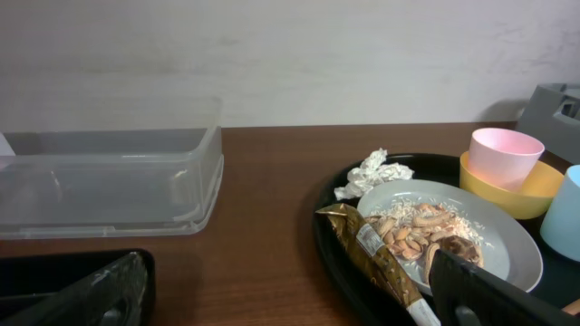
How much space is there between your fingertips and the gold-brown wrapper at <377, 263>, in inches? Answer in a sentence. The distance separating the gold-brown wrapper at <377, 263> from the fingertips is 8.3 inches.
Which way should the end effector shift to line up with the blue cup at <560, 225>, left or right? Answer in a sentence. With respect to the fingers, the blue cup at <560, 225> is located on the right.
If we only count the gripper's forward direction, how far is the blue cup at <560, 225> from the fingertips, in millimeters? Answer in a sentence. Along where the gripper points, the separation between its tips and the blue cup at <560, 225> is 180 millimeters.
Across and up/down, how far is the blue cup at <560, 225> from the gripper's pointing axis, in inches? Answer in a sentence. The in-plane displacement from the gripper axis to the blue cup at <560, 225> amounts to 11.3 inches right and 4.9 inches down.
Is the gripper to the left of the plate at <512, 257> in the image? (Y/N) Y
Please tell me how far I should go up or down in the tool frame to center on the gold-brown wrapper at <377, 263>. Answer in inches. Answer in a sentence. The gripper's vertical error to the gold-brown wrapper at <377, 263>, expressed in its own frame, is 5.3 inches down.
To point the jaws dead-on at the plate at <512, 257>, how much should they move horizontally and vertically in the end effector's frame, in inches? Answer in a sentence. The sideways and vertical offset from the gripper's axis to the plate at <512, 257> is 9.4 inches right and 6.2 inches down.
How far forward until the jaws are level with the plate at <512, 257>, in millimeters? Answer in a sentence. The fingertips would come level with the plate at <512, 257> after a forward move of 167 millimeters.
